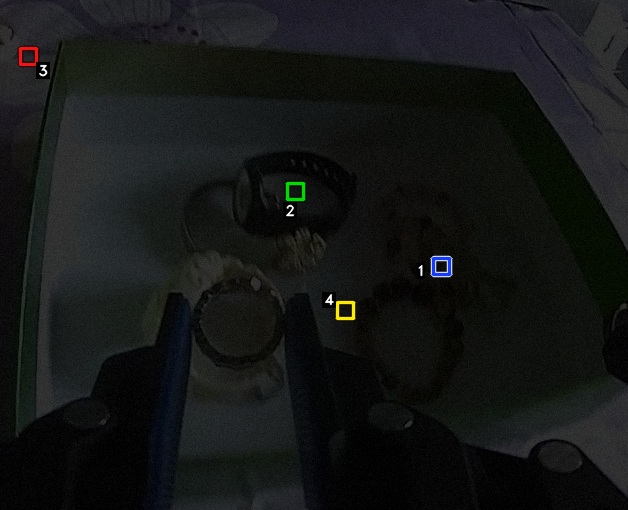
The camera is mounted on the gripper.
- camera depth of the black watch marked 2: 32.2 cm
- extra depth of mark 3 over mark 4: 4.6 cm
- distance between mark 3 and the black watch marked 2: 20.8 cm
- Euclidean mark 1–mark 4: 6.5 cm
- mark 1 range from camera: 31.1 cm
